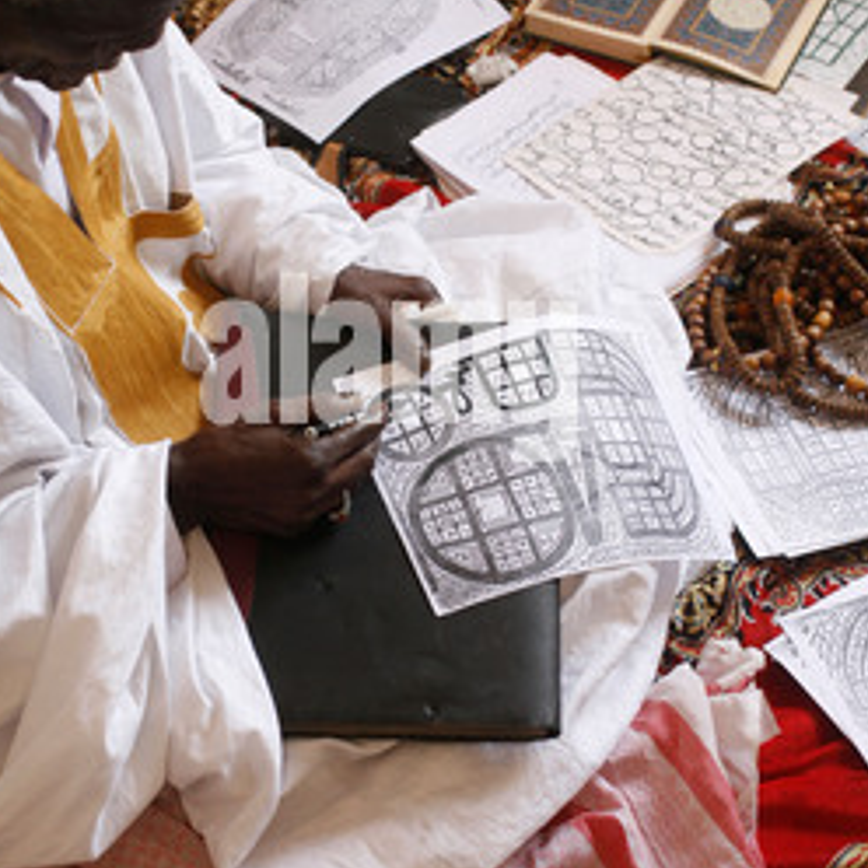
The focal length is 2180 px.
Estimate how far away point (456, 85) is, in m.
1.846
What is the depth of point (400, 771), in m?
1.274
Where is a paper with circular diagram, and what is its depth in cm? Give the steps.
Position in the image: (540, 463)
Opposite edges: (376, 477), (687, 453)
Size in the image = √((687 − 376)² + (477 − 453)²) = 312 px
True size ≈ 19.5 cm
Depth = focal length × true size ÷ size in the image = 2180 × 19.5 ÷ 312 = 136.2 cm
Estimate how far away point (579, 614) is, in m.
1.347
